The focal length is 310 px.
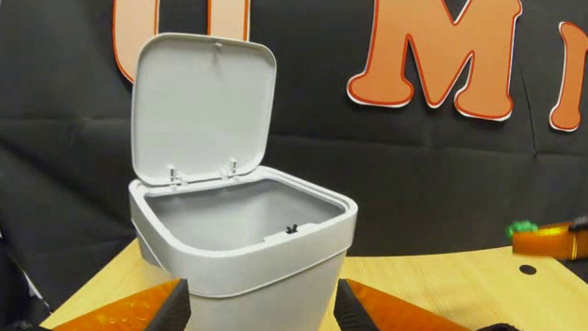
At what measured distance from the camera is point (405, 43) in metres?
0.45

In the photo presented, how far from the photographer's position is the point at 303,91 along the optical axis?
0.50 metres

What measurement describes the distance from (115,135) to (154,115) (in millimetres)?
294

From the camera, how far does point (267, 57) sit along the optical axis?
40.9 centimetres

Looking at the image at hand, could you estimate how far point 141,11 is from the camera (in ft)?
1.49

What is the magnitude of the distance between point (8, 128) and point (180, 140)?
525 millimetres

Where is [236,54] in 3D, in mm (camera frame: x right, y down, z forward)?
(-77, -172, 374)

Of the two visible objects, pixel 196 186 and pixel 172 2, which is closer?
pixel 196 186

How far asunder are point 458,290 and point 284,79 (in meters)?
0.60

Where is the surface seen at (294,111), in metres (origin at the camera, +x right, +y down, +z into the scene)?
(0.002, -0.107, 0.517)

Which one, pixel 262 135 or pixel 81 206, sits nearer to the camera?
pixel 262 135

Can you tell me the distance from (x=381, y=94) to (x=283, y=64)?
0.18 meters

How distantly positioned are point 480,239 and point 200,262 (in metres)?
0.70

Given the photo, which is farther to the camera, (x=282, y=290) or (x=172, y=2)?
(x=172, y=2)

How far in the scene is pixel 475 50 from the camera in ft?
1.43

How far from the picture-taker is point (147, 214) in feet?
0.85

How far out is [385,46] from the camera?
453 millimetres

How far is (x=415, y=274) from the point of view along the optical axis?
585mm

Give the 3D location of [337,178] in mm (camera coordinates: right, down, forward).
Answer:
(84, 29, 568)

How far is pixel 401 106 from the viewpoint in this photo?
19.68 inches

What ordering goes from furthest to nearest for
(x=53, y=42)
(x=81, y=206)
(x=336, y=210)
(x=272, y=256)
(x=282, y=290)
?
(x=81, y=206), (x=53, y=42), (x=336, y=210), (x=282, y=290), (x=272, y=256)

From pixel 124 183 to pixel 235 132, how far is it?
0.34 m

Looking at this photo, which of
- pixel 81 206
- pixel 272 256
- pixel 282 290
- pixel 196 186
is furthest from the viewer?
pixel 81 206
